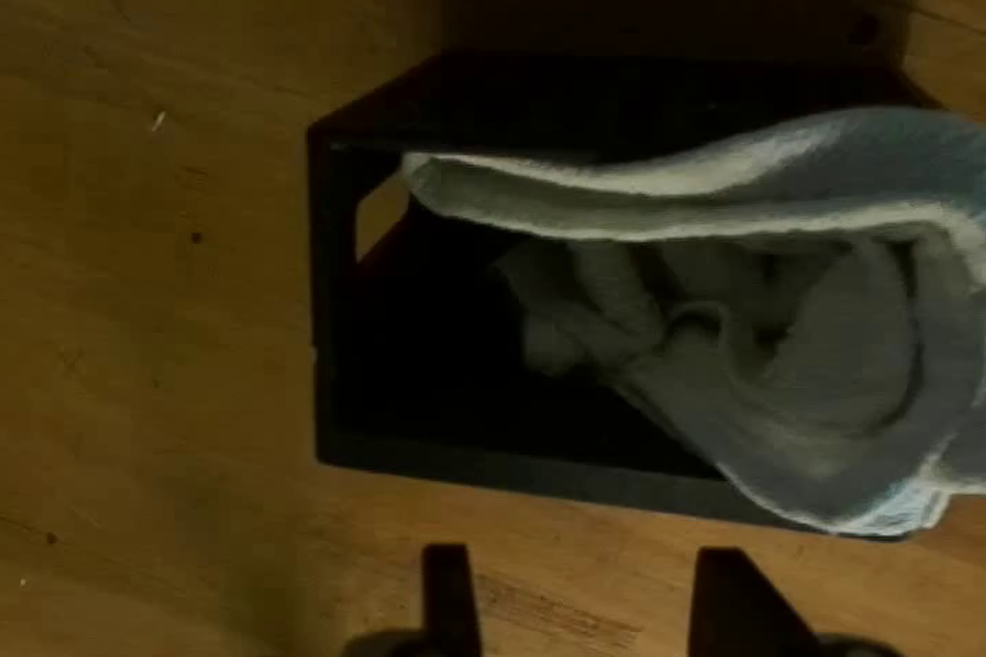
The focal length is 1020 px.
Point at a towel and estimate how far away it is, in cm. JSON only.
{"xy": [831, 384], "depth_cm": 20.3}
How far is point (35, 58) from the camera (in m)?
0.358
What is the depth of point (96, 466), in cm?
44.2
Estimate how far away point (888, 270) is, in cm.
19.2
